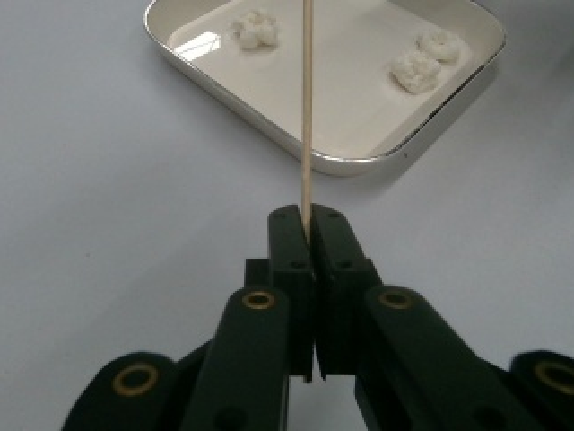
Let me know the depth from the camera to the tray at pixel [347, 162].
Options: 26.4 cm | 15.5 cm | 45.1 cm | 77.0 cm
15.5 cm
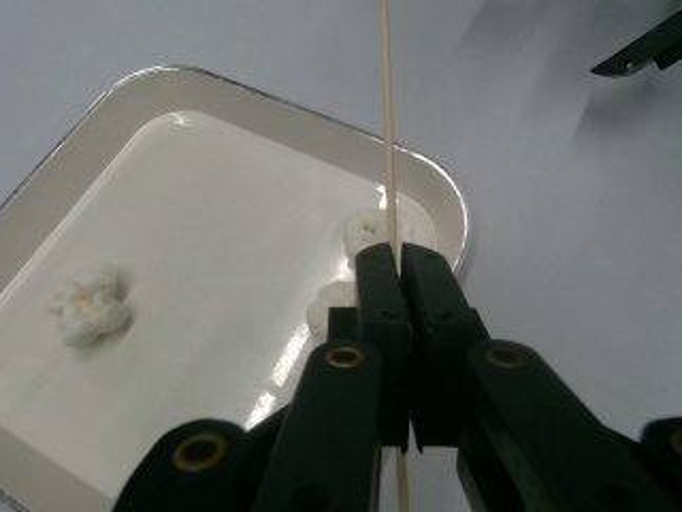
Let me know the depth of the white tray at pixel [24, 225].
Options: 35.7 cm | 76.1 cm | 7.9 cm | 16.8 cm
16.8 cm
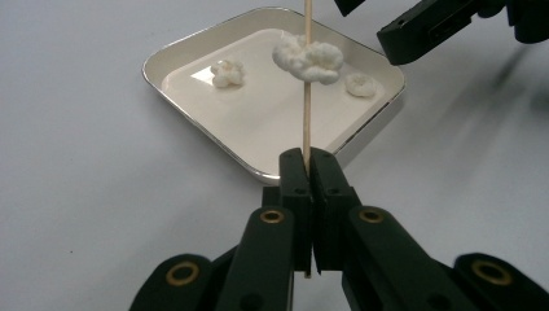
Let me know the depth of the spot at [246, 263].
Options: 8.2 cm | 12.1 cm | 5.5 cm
5.5 cm
